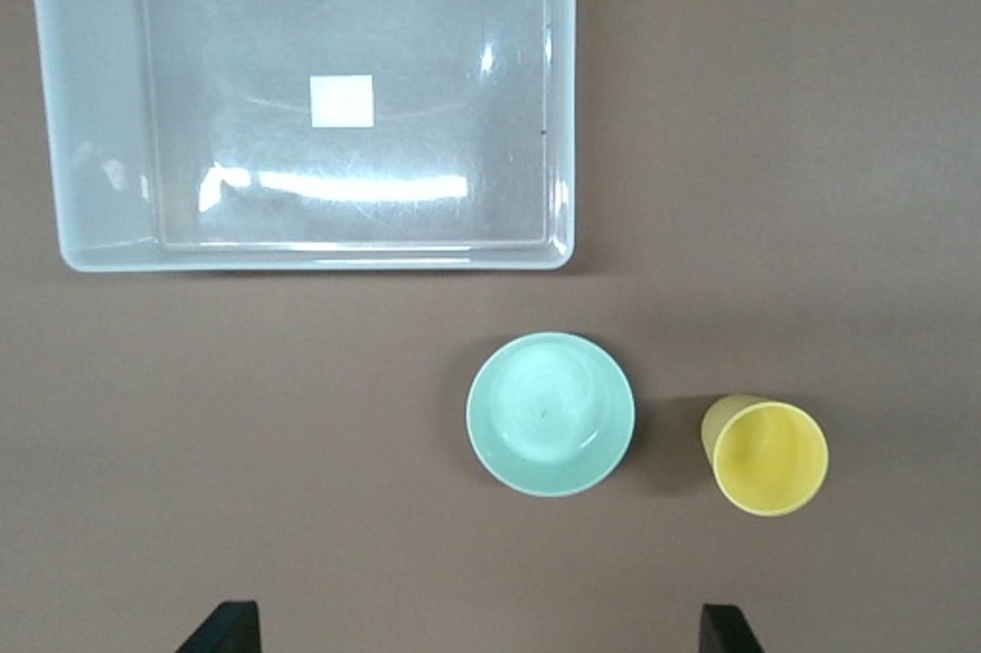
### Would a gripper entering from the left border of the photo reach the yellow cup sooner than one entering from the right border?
no

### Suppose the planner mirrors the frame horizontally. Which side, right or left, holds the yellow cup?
left

